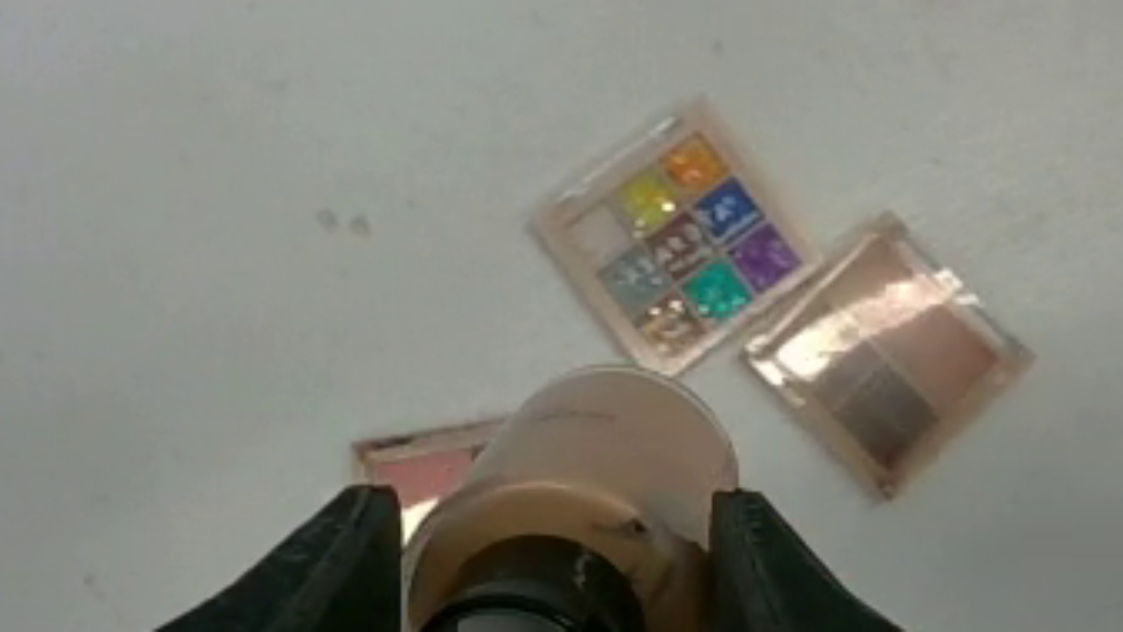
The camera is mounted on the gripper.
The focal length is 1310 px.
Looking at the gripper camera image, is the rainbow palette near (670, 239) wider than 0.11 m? Nope.
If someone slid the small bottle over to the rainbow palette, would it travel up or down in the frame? Up.
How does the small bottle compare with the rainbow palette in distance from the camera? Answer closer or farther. Closer.
